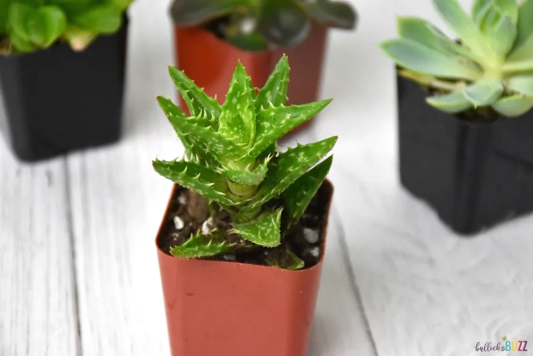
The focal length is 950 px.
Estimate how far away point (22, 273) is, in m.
0.405
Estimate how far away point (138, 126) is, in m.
0.493
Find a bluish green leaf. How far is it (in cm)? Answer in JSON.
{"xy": [429, 60], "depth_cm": 40.8}
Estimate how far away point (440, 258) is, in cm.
42.1
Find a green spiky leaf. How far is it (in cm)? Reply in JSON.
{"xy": [238, 110], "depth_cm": 30.8}
